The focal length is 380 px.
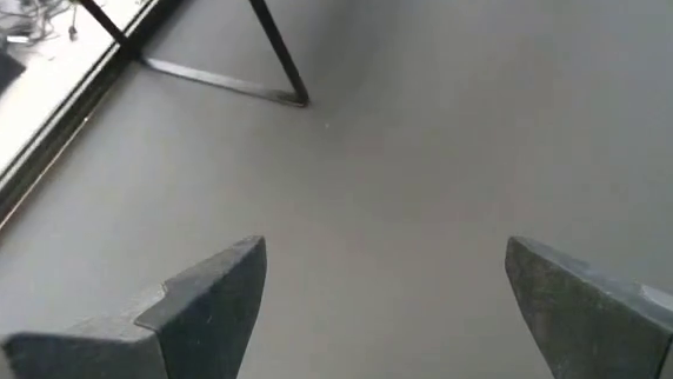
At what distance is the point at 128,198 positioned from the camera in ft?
1.072

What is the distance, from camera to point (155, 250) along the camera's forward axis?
0.297 metres

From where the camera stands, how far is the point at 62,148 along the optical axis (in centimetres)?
37.1

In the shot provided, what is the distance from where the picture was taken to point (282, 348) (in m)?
0.241

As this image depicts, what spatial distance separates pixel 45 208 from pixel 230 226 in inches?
7.41

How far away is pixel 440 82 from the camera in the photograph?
0.302m

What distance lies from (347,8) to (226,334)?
0.353 m

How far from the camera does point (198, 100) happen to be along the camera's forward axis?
359 millimetres

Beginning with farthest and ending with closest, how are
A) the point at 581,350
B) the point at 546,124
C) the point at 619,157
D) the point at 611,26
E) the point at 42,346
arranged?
the point at 611,26, the point at 546,124, the point at 619,157, the point at 581,350, the point at 42,346

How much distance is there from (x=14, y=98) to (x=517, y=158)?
244.6cm

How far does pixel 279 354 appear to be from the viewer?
0.786 ft

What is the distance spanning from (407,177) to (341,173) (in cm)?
4.9

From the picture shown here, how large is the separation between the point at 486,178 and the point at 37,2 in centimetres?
292.0

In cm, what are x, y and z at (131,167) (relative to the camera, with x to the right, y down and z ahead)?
(-18.2, -1.9, 34.2)

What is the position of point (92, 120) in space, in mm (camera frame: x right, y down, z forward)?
(-241, -68, 382)

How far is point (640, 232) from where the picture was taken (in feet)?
0.716

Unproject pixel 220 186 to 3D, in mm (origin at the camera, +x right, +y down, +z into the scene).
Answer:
(-93, -2, 308)

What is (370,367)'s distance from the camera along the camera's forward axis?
22.3 centimetres

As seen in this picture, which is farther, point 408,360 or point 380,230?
point 380,230

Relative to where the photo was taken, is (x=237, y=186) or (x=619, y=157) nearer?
(x=619, y=157)

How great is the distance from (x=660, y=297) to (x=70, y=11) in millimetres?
2789

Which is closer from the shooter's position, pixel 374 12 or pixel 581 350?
pixel 581 350

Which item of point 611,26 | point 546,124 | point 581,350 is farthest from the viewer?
point 611,26
